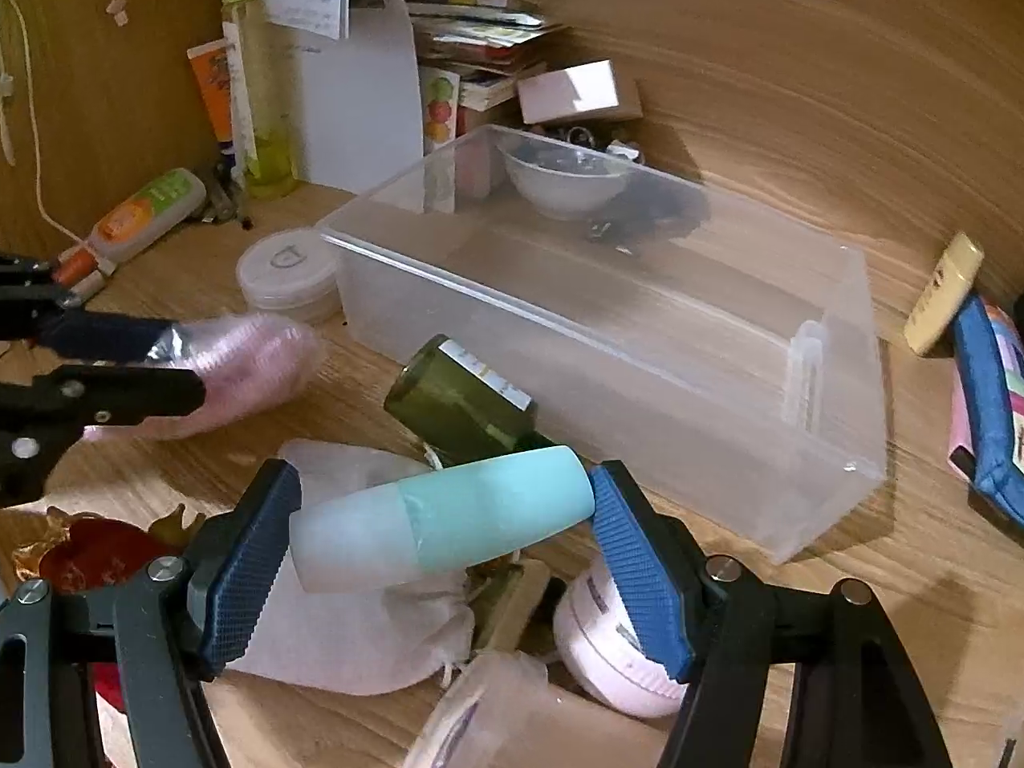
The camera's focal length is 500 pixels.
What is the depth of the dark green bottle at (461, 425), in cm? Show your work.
Actual size: about 4.0 cm
Edges: (440, 455), (498, 376)
Size in pixels = sqrt((498 - 440)^2 + (455 - 376)^2) = 98 px
Depth = focal length * actual size / size in pixels = 500 * 4.0 / 98 = 20.4 cm
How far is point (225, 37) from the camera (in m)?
0.30
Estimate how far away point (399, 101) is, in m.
0.31
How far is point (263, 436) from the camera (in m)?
0.23
